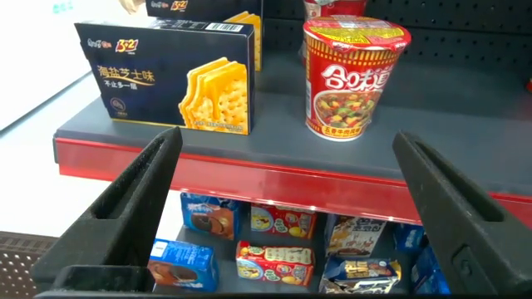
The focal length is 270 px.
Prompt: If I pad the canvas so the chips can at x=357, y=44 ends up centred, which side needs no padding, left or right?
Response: left

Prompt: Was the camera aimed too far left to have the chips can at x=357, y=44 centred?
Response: yes

